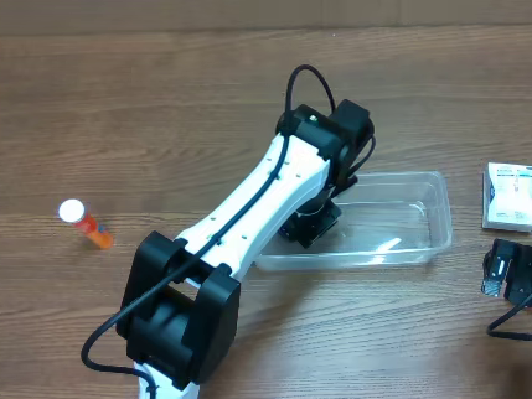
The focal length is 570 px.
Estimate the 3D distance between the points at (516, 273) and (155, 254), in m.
0.394
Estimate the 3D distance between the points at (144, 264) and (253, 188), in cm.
12.2
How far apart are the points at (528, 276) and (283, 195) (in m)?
0.301
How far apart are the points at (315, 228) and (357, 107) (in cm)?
17.0
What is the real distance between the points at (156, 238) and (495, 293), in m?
0.396
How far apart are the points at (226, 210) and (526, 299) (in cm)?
35.5
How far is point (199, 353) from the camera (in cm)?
48.1
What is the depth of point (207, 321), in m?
0.465
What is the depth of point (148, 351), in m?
0.505
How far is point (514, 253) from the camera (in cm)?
64.5
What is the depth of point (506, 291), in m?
0.640
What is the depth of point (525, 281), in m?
0.636
